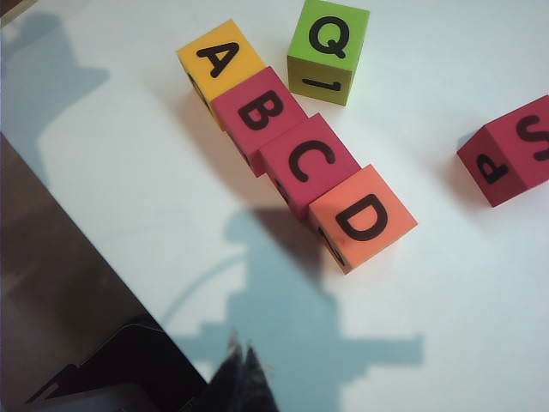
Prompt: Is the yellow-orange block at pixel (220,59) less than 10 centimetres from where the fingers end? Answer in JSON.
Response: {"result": false}

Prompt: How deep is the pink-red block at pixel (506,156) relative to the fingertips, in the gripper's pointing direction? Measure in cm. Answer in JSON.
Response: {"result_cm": 17.2}

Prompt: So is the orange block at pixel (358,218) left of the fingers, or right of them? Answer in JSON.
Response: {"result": "right"}

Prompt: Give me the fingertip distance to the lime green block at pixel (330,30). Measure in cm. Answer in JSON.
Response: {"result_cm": 25.3}

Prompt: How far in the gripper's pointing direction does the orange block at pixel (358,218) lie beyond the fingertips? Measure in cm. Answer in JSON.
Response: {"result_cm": 14.6}

